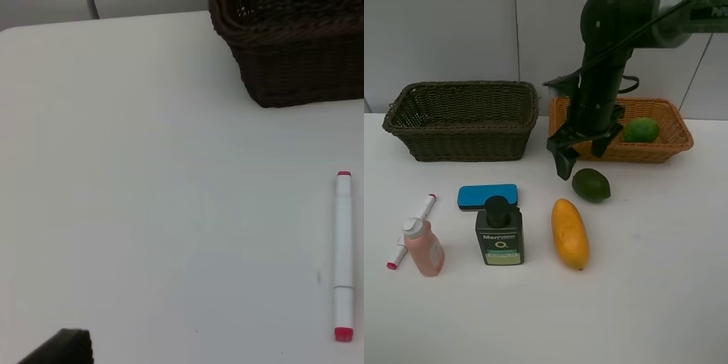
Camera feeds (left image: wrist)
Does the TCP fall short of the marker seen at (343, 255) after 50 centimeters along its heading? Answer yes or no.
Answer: no
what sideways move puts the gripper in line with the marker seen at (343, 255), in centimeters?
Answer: right: 7.2
